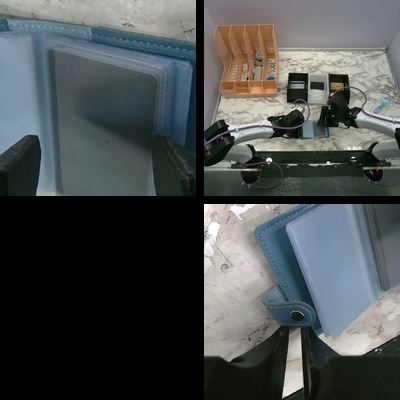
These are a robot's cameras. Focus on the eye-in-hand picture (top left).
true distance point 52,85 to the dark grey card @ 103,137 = 3.4 cm.
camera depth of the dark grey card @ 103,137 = 16.6 cm.
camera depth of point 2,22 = 17.2 cm.
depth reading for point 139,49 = 15.0 cm.
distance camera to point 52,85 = 17.0 cm.
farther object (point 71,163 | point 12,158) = Point 71,163.
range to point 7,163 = 11.1 cm.
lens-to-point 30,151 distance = 12.9 cm.
